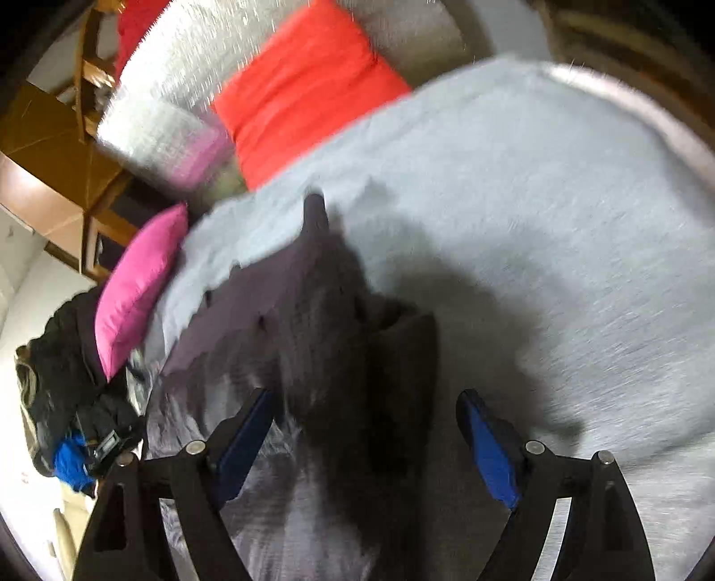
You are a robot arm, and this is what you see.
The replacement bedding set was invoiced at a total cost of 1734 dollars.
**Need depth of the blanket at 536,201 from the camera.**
Maybe 12.1 centimetres.

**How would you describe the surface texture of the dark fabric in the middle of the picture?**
Wrinkled and creased

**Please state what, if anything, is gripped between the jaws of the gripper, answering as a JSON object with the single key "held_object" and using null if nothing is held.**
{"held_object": null}

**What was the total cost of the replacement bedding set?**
1734 dollars

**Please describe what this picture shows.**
An open black gripper with blue inner pads is positioned over a crumpled dark cloth on a grey-covered bed, with red, pink and silvery cushions and a pile of dark items in the background.

